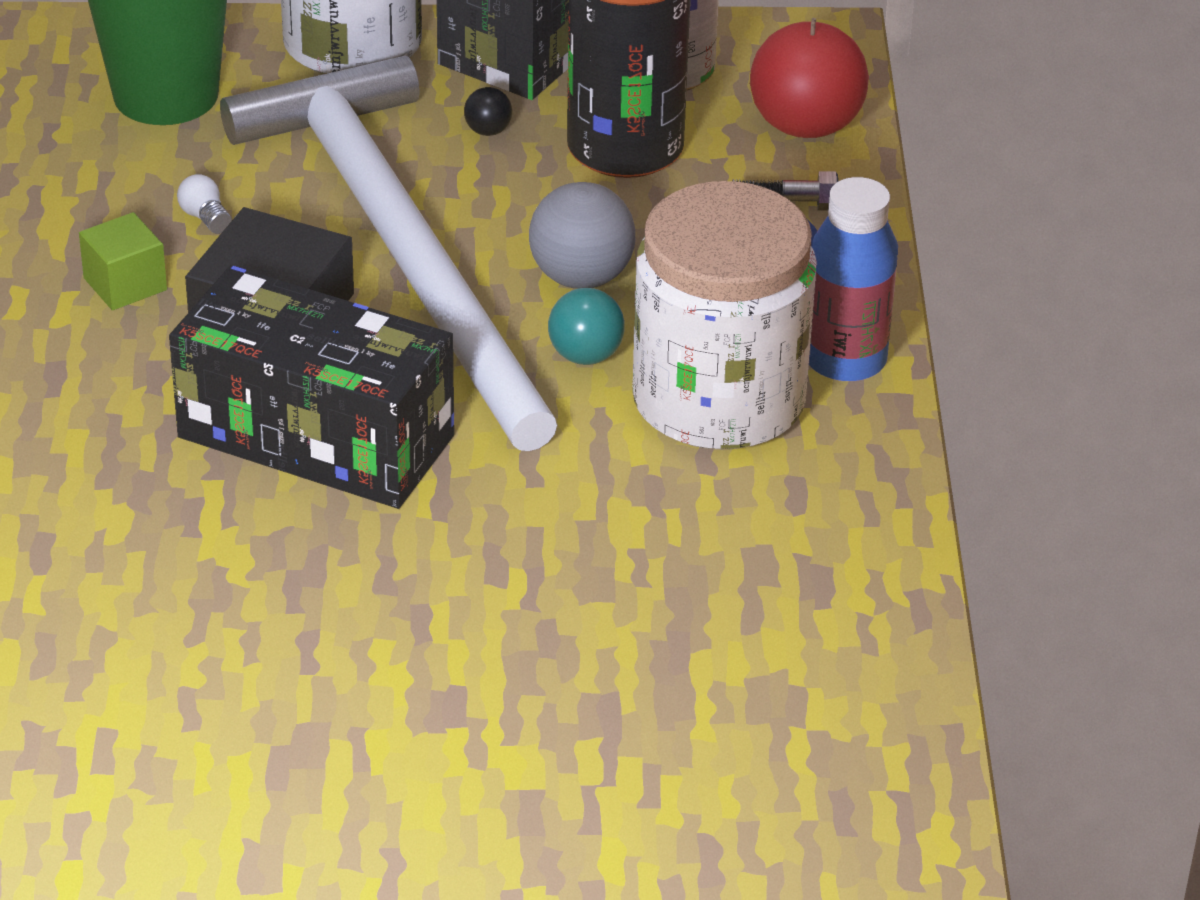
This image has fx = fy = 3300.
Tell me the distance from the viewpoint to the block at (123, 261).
1.73 m
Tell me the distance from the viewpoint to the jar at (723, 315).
1.60 m
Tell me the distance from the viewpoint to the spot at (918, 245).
3.27 m
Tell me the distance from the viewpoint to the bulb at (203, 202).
1.79 m
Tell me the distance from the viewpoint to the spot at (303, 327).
1.63 m
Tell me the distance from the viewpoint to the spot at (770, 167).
1.85 m
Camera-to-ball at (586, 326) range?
1.69 m
